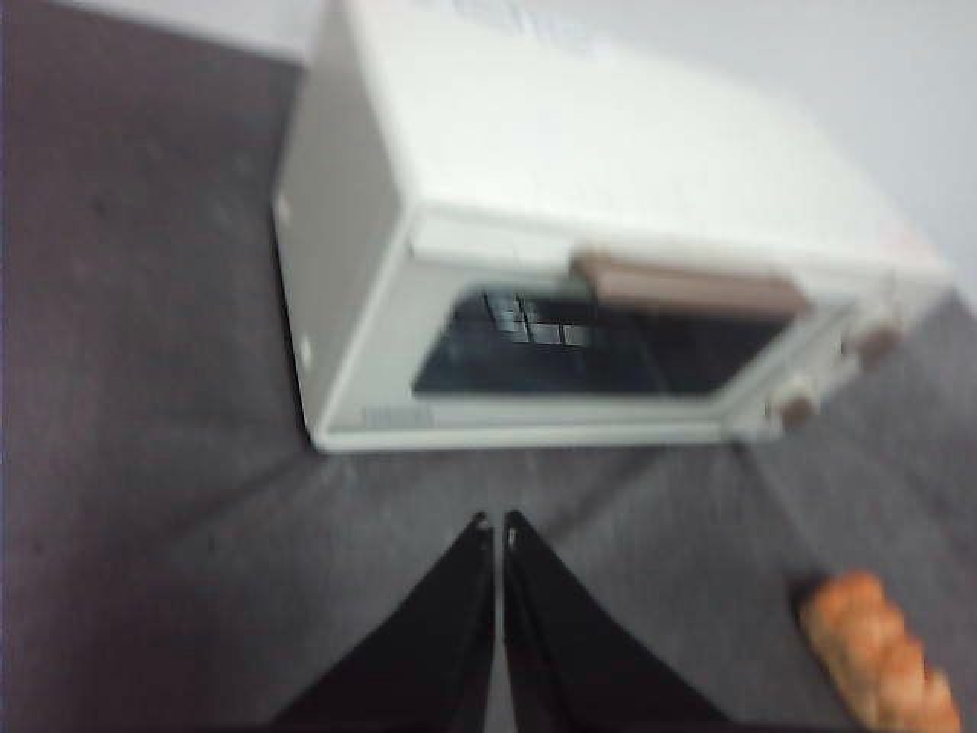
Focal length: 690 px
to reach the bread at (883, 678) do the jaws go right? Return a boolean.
true
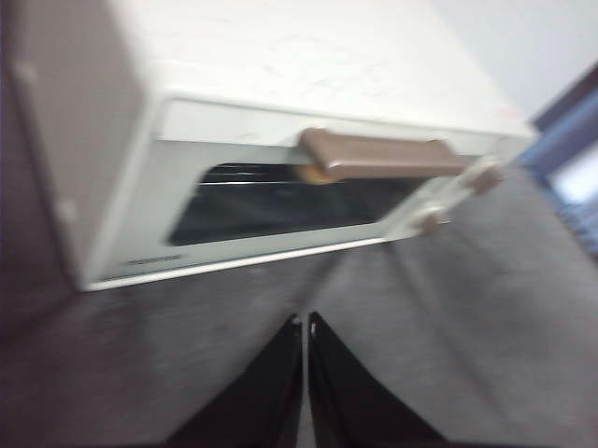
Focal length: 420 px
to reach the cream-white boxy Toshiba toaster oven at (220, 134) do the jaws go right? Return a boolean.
false
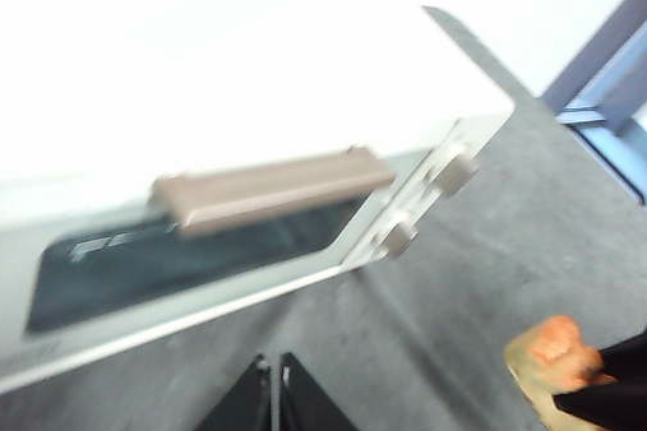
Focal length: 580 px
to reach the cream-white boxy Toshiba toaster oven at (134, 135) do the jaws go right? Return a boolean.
false
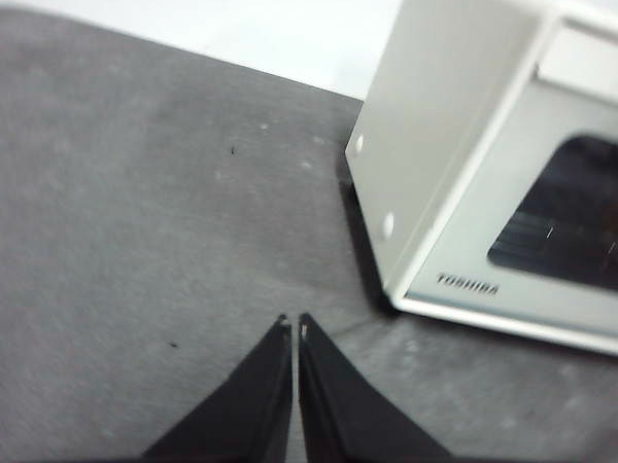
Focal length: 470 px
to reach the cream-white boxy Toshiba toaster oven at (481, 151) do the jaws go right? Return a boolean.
true
